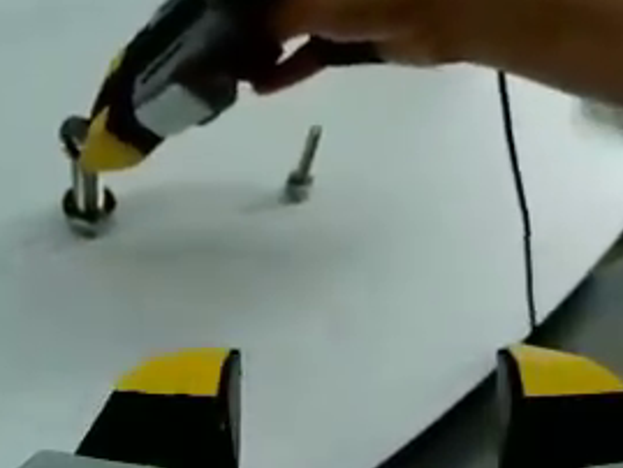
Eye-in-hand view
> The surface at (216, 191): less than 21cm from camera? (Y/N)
N
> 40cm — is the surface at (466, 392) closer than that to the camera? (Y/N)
Y
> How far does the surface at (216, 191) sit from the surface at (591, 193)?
The Euclidean distance from the surface at (591, 193) to the surface at (216, 191) measures 41.7cm.
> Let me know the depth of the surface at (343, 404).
Judging by eye, the surface at (343, 404) is 26.6cm from the camera.
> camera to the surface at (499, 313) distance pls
The surface at (499, 313) lies at roughly 34.1cm from the camera.
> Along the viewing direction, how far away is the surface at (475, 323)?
The z-distance from the camera to the surface at (475, 323) is 32.9cm.
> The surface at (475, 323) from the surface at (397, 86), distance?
Going straight from the surface at (475, 323) to the surface at (397, 86) covers 31.8cm.
